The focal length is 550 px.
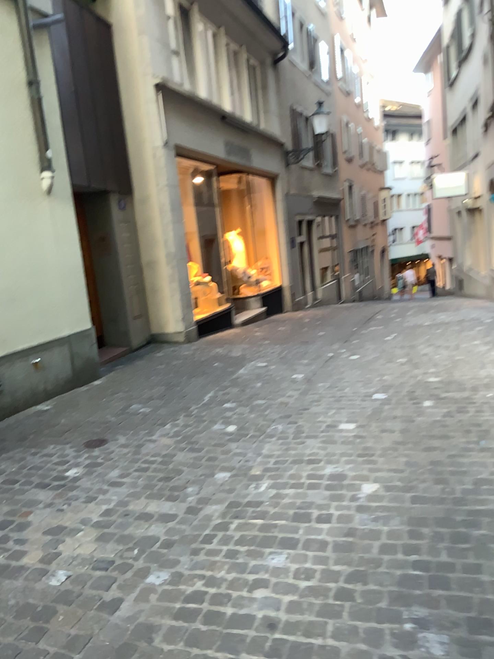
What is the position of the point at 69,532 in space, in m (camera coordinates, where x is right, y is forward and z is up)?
(-0.85, 2.64, -1.01)

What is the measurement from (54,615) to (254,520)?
0.96 m

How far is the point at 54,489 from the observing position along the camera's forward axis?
10.3 ft

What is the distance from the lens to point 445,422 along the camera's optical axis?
3.59m

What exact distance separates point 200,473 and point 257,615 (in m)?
1.33

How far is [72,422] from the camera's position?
14.1 ft

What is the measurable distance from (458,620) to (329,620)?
1.38 feet

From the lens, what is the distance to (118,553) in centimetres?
244

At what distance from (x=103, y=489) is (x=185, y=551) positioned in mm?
874

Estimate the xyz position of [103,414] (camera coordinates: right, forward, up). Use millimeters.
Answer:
(-1155, 4438, -745)

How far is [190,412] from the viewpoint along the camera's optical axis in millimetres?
4402

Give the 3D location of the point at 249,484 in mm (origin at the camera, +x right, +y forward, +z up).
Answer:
(21, 3029, -892)

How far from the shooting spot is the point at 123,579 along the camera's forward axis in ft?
7.38

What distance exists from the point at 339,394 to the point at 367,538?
225 centimetres

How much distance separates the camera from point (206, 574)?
7.31 ft

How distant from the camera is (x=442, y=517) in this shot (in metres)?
2.44

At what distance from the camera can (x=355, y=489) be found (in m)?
2.80
